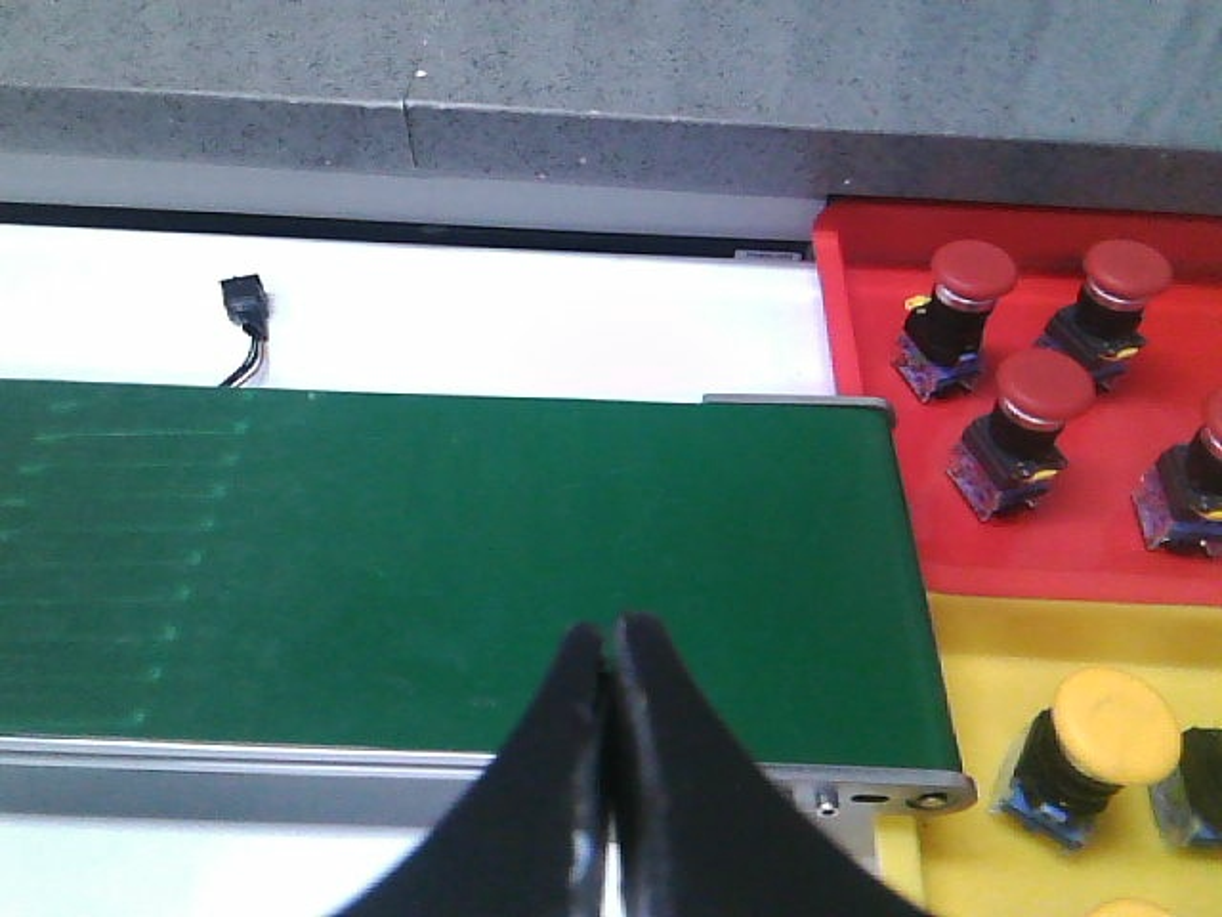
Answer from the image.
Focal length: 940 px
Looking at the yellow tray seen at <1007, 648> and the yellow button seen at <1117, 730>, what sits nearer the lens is the yellow button.
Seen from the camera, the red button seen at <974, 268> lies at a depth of 0.434 meters.
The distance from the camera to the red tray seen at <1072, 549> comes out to 0.426 meters.
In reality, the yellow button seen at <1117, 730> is 0.037 meters wide.
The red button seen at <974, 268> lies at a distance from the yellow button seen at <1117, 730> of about 0.218 meters.
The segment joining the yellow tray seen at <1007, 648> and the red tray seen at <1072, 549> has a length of 0.067 meters.
